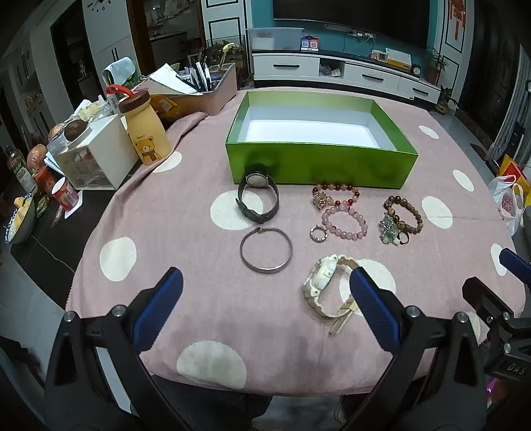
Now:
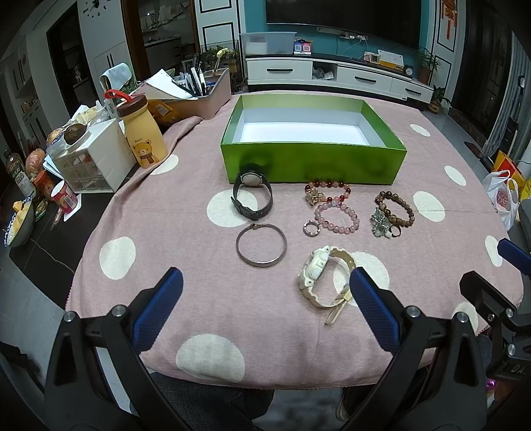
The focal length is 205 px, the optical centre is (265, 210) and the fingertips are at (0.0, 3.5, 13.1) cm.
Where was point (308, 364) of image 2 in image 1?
[311, 374]
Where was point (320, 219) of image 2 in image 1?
[327, 224]
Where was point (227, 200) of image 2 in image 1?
[231, 202]
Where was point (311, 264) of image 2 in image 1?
[318, 274]
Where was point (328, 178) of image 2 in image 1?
[336, 181]
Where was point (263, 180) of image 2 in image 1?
[269, 181]
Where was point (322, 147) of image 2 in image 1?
[331, 148]
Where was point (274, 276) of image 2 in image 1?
[279, 283]
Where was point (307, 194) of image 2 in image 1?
[314, 197]
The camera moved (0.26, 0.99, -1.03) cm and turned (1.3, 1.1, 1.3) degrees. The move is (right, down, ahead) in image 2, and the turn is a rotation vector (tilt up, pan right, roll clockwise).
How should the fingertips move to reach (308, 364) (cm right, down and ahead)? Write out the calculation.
Same point in image 1: (311, 374)
Lens distortion: too large to triangulate
Depth ≈ 15.3 cm
Right of the camera ≈ 4.2 cm
Down from the camera ≈ 15.0 cm
Offset = (right, down, depth) − fingertips = (4.2, 15.0, 15.3) − (0.0, 3.5, 13.1) = (4.2, 11.5, 2.2) cm
Between the fingers? no
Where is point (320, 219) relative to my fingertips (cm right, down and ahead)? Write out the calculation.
Same point in image 1: (327, 224)
Lens distortion: small
Corrected for the turn = (327, 224) rotated by (-1.3, -1.1, -1.3) degrees = (323, 227)
Parallax in y = 227 − 219 = 8 px, too small to triangulate
Depth ≈ 25.7 cm
Right of the camera ≈ 7.1 cm
Down from the camera ≈ 1.3 cm
Offset = (right, down, depth) − fingertips = (7.1, 1.3, 25.7) − (0.0, 3.5, 13.1) = (7.1, -2.2, 12.6) cm
Between the fingers? no
